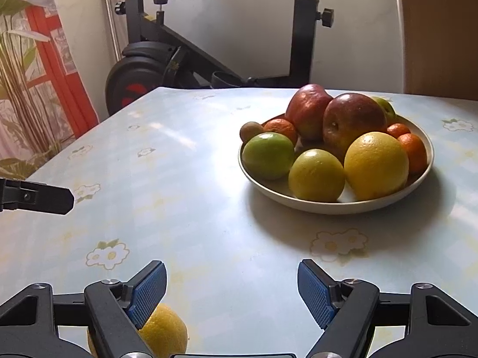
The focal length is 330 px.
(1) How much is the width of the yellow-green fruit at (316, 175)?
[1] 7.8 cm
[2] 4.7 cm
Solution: 2
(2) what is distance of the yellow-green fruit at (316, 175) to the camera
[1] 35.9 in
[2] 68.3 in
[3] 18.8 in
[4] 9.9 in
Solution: 4
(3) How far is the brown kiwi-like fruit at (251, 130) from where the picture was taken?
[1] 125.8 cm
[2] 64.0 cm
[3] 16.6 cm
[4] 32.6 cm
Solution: 4
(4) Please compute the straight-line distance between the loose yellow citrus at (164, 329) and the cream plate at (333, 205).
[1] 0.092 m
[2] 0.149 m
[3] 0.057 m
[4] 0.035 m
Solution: 2
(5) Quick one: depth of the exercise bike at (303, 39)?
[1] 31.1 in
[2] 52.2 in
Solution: 1
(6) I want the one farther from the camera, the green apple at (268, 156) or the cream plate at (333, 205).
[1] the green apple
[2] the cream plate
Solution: 1
